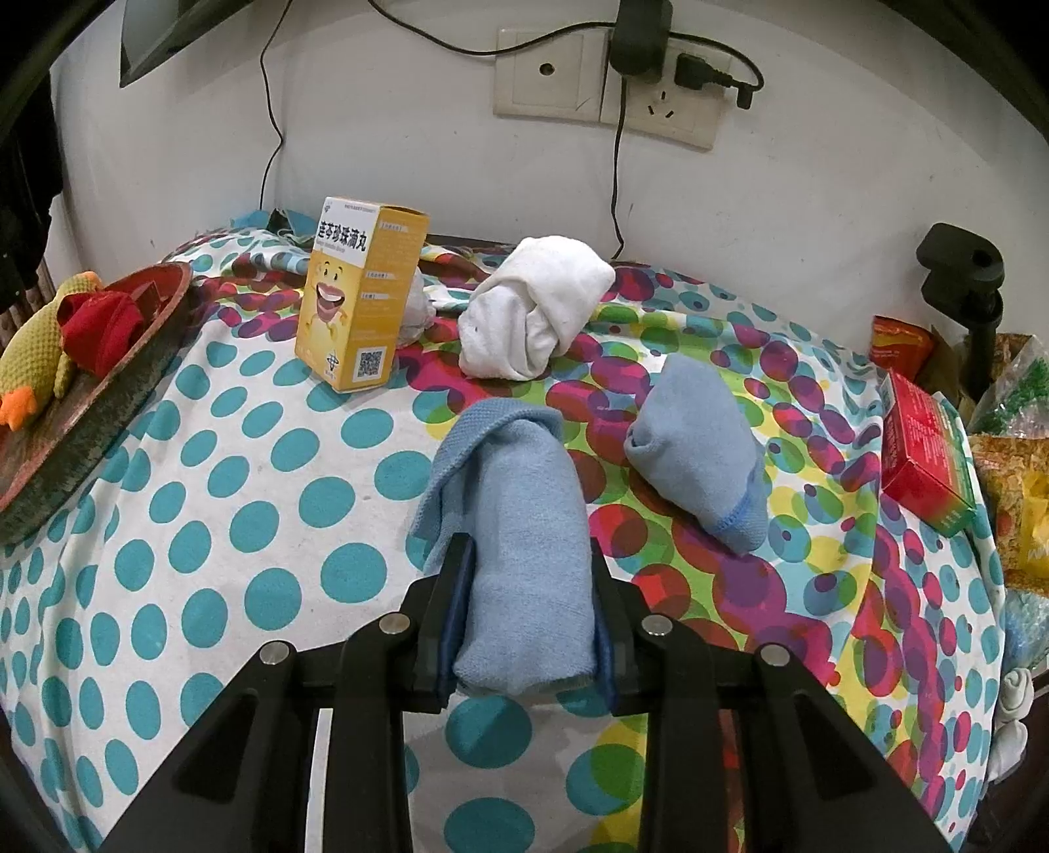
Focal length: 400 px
If the image were rotated by two quarter turns, would the yellow medicine box at column 360, row 302 sit on the right or left?
Answer:
Right.
Sorting objects by depth in ascending order, with depth measured from the camera, which comes first, the rolled white sock at column 531, row 308 or the rolled light blue sock at column 517, row 525?
Answer:
The rolled light blue sock.
